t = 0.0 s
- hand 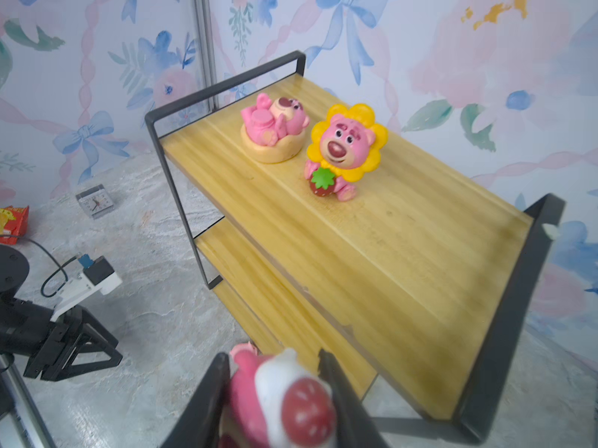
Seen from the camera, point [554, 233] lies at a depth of 20.2 cm.
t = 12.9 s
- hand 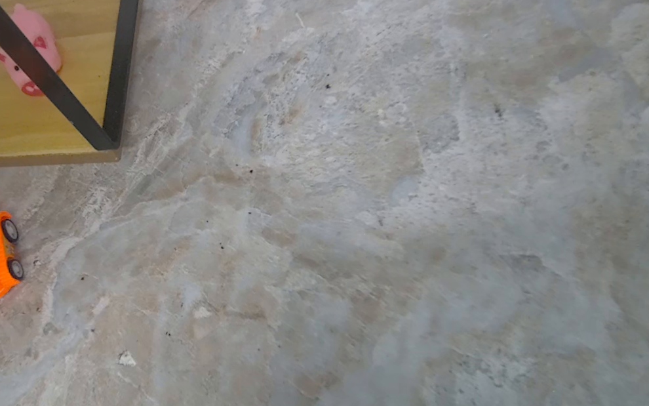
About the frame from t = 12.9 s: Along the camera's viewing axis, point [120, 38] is 24.3 cm out.
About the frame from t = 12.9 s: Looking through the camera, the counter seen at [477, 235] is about 22.0 cm away.
